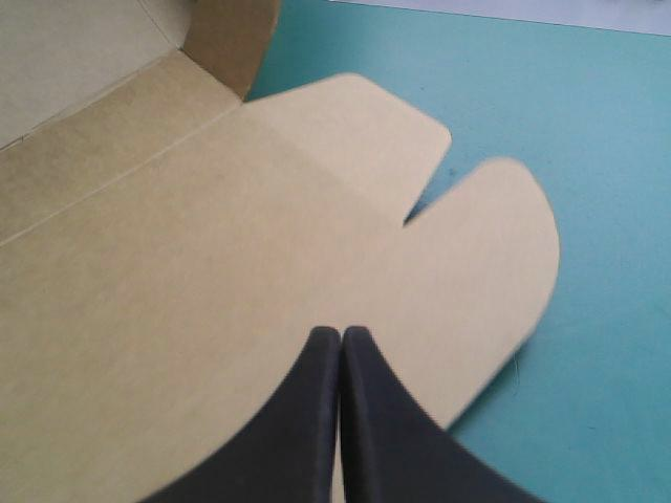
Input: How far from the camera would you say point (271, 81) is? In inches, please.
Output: 21.0 inches.
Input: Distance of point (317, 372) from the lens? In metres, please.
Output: 0.094 metres.
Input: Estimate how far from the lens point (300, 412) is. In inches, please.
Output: 3.2 inches.
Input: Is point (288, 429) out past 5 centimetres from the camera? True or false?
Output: True.
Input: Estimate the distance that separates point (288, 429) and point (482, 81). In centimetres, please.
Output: 54.4 centimetres.
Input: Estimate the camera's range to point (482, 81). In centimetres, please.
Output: 56.0 centimetres.
